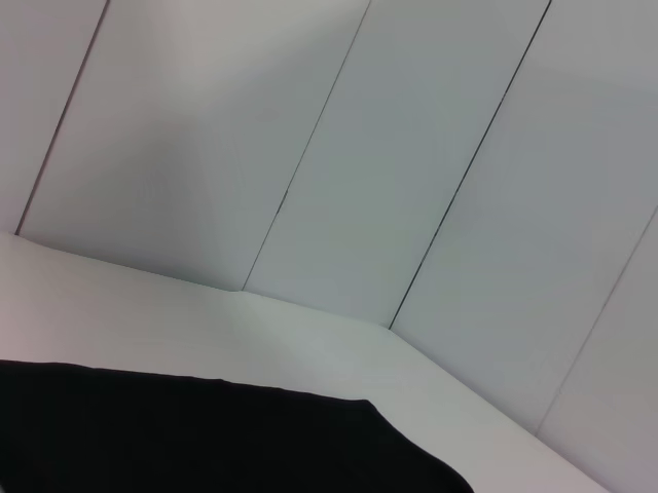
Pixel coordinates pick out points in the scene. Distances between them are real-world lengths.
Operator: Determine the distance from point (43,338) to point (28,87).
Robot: 37.5 cm
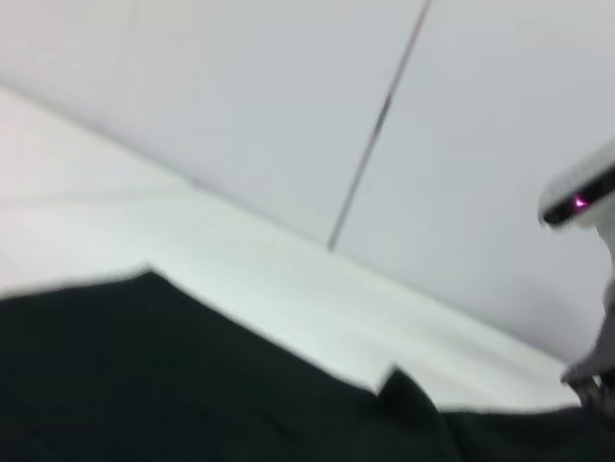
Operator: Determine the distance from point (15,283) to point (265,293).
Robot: 25.8 cm
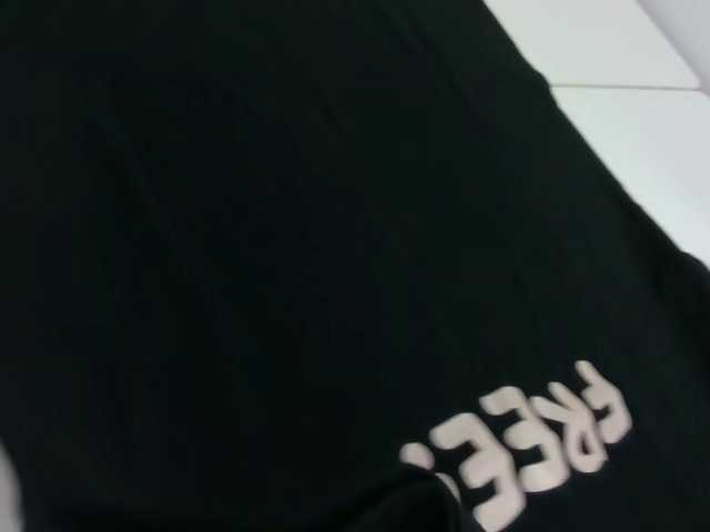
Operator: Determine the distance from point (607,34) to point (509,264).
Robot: 46.6 cm
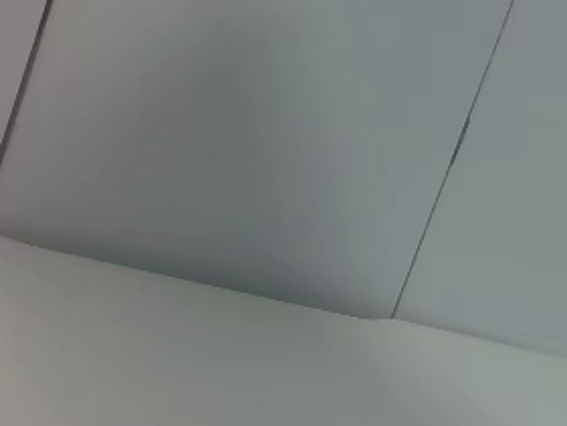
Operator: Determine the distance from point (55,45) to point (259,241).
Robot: 24.1 cm
